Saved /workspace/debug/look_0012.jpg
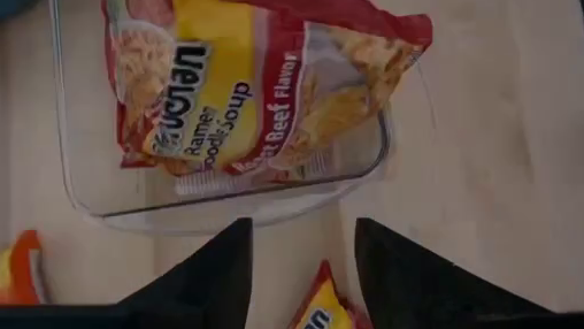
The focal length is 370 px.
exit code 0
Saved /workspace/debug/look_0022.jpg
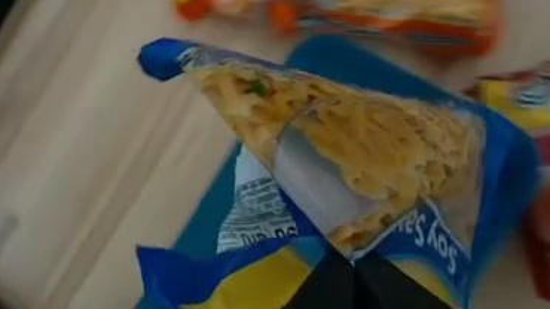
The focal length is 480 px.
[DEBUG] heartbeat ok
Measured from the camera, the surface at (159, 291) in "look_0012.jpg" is 62 mm away.
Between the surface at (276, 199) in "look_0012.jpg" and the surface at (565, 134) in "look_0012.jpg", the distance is 219 mm.
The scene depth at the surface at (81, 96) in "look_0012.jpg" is 290 mm.
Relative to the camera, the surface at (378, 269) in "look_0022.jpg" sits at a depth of 88 mm.
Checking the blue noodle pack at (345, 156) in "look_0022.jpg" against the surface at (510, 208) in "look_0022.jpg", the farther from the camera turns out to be the surface at (510, 208) in "look_0022.jpg".
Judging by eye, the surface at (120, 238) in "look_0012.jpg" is 271 mm from the camera.
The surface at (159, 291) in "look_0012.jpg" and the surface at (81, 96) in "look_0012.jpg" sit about 281 mm from each other.
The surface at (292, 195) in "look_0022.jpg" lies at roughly 101 mm from the camera.
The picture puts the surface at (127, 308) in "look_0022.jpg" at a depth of 309 mm.
